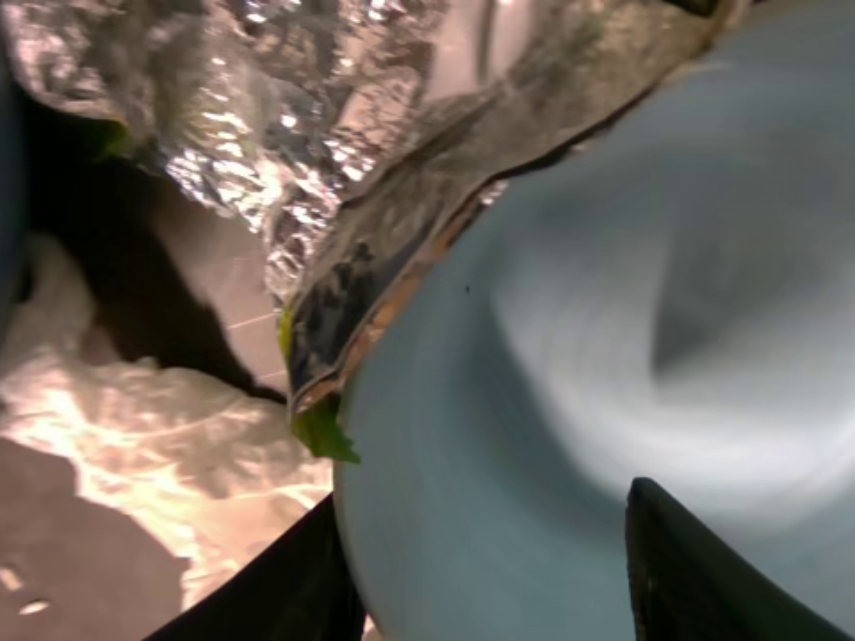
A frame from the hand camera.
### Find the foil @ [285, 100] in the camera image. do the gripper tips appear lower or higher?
lower

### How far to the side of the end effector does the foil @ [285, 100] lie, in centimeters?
left: 3.1 cm

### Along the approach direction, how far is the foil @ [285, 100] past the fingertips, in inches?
1.0 in

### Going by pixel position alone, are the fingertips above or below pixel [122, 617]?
above

